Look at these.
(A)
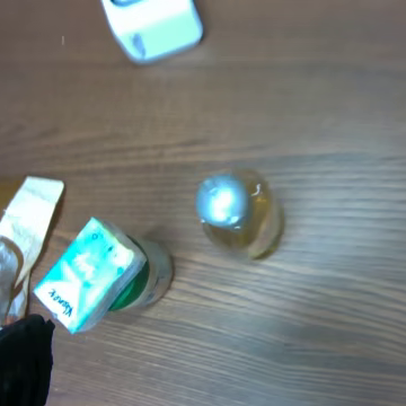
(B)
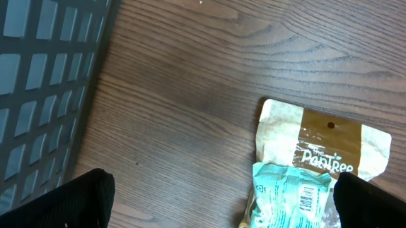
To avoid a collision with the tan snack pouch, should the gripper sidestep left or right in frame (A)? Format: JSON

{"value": "right"}

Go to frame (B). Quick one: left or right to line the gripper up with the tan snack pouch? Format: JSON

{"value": "right"}

